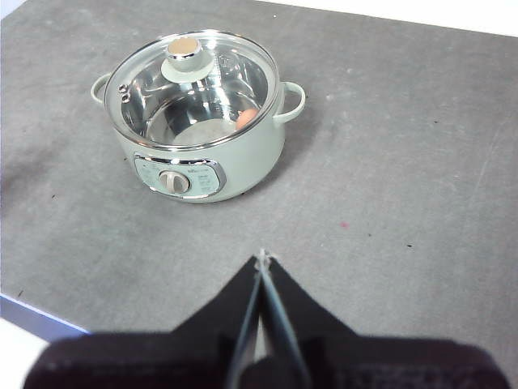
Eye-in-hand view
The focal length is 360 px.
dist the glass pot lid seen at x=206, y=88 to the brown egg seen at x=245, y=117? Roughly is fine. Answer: 8 cm.
